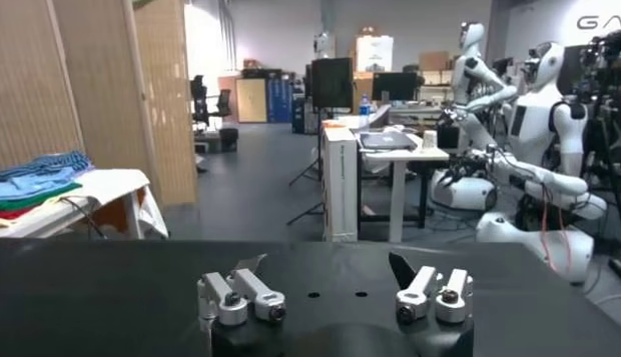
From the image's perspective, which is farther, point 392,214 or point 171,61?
point 171,61

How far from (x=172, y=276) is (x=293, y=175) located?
3370 millimetres

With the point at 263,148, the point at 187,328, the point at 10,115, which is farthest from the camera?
the point at 263,148

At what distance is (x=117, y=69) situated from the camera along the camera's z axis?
2.094 meters

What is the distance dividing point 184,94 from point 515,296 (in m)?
2.591

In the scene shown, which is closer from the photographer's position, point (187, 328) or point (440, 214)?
point (187, 328)

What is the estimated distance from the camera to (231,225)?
2695 mm

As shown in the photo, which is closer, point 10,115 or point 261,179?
point 10,115

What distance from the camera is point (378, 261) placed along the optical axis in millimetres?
637

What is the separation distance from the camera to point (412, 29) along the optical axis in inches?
250.43

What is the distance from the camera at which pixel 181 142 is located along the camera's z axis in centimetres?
265.5

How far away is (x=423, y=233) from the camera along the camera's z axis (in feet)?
7.977

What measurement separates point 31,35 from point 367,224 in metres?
2.533

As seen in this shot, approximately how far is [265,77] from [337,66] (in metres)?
5.349

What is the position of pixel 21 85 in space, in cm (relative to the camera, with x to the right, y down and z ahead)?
(-178.3, -57.3, 204.4)

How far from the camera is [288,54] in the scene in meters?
6.745

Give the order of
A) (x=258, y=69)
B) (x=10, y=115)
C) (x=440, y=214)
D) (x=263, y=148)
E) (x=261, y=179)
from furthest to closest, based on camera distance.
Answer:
1. (x=258, y=69)
2. (x=263, y=148)
3. (x=261, y=179)
4. (x=440, y=214)
5. (x=10, y=115)

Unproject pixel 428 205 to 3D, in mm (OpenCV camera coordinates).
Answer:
(1050, 242, 2920)

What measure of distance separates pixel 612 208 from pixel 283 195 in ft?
9.517

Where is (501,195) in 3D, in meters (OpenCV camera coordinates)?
(1.816, 0.163, 3.094)

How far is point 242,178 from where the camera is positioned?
3948mm

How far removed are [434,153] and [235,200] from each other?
7.382 feet

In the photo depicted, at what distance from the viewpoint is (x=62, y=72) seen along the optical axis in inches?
83.61
